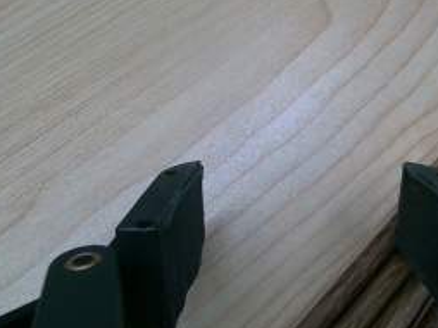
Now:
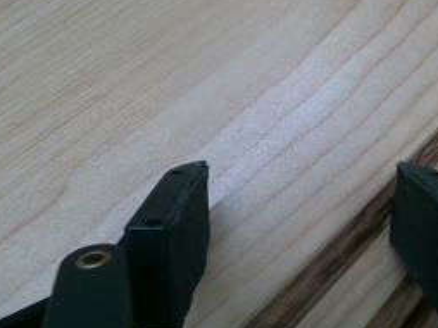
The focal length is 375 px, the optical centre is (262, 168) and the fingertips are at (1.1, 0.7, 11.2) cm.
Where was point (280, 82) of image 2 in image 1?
[248, 101]
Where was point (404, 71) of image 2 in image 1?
[369, 92]
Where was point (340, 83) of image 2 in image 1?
[308, 102]
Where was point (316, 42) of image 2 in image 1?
[286, 62]
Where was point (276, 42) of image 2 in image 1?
[248, 61]
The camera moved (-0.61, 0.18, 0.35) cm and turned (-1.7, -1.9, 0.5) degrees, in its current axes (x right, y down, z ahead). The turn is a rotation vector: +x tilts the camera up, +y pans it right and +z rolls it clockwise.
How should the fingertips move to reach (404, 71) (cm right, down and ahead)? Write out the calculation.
Same point in image 1: (369, 92)
Lens distortion: small
Corrected for the turn = (369, 92) rotated by (1.7, 1.9, -0.5) degrees = (383, 79)
Parallax in x = 383 - 404 = -21 px
Pixels from centre = 383 - 262 = 121 px
Depth = (focal length * move right - pixels from centre * move ahead) / parallax = (375 * (-0.61) - 121 * 0.35) / (-21) = (-228.75 - 42.35) / (-21) = -271.1 / (-21) = 12.9 cm
Right of the camera = (x - centre x) * depth / focal length = (404 - 262) * 12.9 / 375 = 4.9 cm
Down from the camera = (y - centre y) * depth / focal length = (71 - 168) * 12.9 / 375 = -3.3 cm
From the fingertips = (right, down, depth) - fingertips = (4.9, -3.3, 12.9) - (1.1, 0.7, 11.2) = (3.8, -4.0, 1.7) cm
Is that point where the fingertips would close? no
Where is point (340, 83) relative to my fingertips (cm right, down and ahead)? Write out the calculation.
Same point in image 1: (308, 102)
Lens distortion: small
Corrected for the turn = (308, 102) rotated by (1.7, 1.9, -0.5) degrees = (320, 90)
Parallax in x = 320 - 340 = -20 px
Pixels from centre = 320 - 262 = 58 px
Depth = (focal length * move right - pixels from centre * move ahead) / parallax = (375 * (-0.61) - 58 * 0.35) / (-20) = (-228.75 - 20.3) / (-20) = -249.05 / (-20) = 12.5 cm
Right of the camera = (x - centre x) * depth / focal length = (340 - 262) * 12.5 / 375 = 2.6 cm
Down from the camera = (y - centre y) * depth / focal length = (83 - 168) * 12.5 / 375 = -2.8 cm
From the fingertips = (right, down, depth) - fingertips = (2.6, -2.8, 12.5) - (1.1, 0.7, 11.2) = (1.5, -3.5, 1.3) cm
Is that point where the fingertips would close? no
